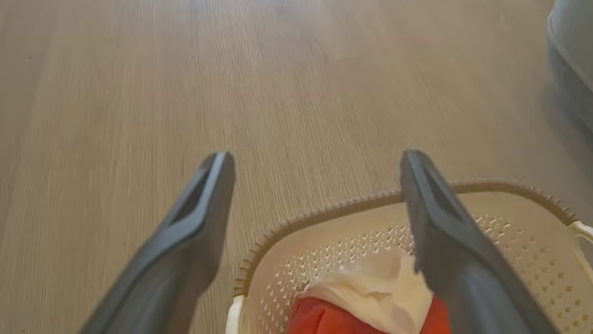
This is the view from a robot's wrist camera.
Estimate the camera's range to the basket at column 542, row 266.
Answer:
Around 15 inches
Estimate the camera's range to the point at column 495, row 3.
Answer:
Around 31 inches
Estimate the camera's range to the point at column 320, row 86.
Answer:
Around 27 inches
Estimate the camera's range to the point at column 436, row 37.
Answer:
Around 29 inches
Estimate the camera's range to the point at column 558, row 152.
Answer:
Around 23 inches
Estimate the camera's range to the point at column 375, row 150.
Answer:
Around 24 inches
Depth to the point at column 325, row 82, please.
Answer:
Around 27 inches
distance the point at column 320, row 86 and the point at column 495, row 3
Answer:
Around 16 inches
